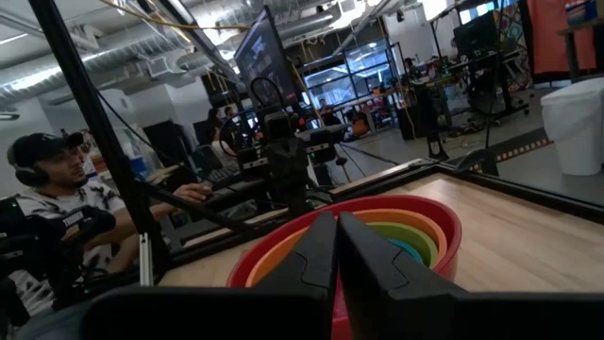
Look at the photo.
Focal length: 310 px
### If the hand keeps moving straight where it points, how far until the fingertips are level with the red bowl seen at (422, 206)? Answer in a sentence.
Ignoring sideways offset, the red bowl is ahead of the fingertips along the approach axis by 203 mm.

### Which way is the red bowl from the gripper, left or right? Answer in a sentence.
To reach the red bowl, the hand has to go right.

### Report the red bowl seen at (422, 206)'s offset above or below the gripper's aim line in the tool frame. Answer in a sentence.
The TCP, moving up or down in the gripper frame to center on the red bowl seen at (422, 206), needs to go 97 mm down.

